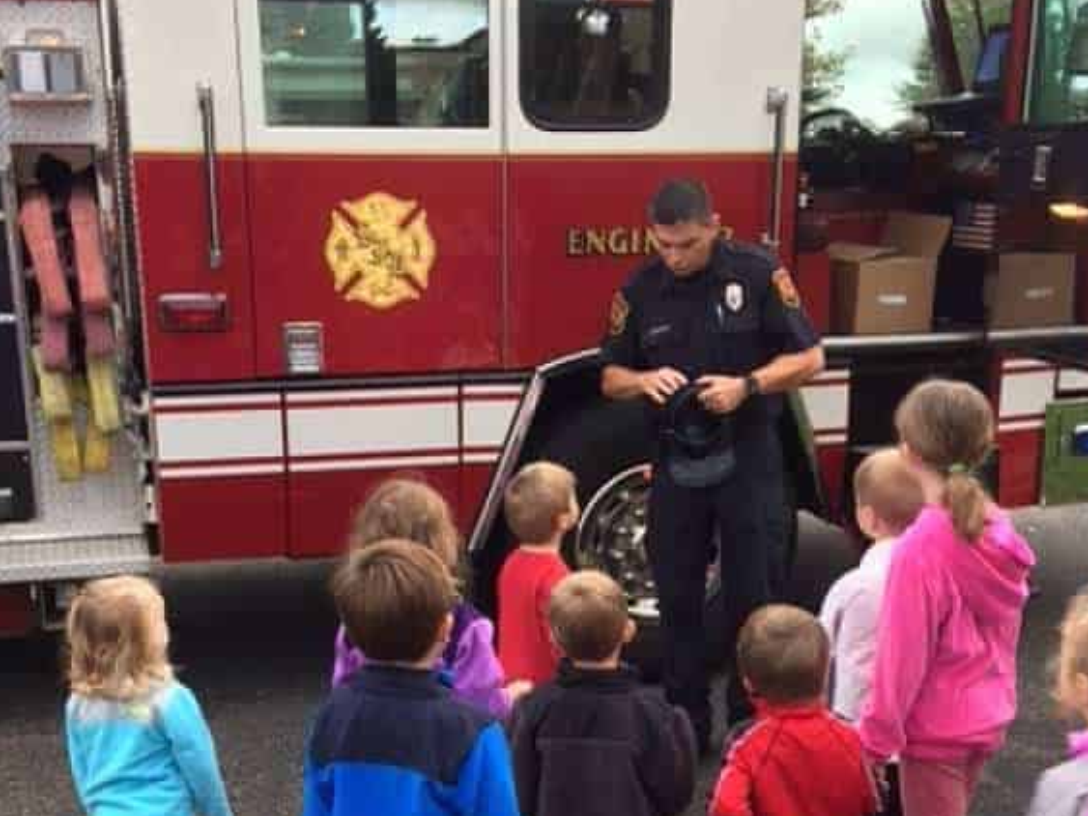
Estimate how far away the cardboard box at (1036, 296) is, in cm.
607.4
